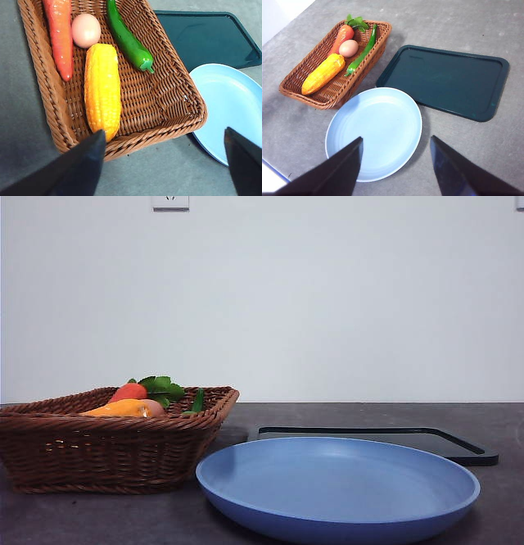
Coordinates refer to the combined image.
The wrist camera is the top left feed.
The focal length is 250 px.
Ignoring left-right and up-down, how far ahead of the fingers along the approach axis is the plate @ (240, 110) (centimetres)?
Roughly 31 centimetres
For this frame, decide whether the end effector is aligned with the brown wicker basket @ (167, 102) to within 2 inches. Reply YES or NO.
NO
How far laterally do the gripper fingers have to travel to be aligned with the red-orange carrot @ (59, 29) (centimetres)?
Left 15 centimetres
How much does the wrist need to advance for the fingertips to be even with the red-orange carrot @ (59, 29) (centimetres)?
Roughly 24 centimetres
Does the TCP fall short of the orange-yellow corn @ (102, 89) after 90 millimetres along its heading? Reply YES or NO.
YES
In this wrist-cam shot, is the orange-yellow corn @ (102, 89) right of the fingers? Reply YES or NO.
NO
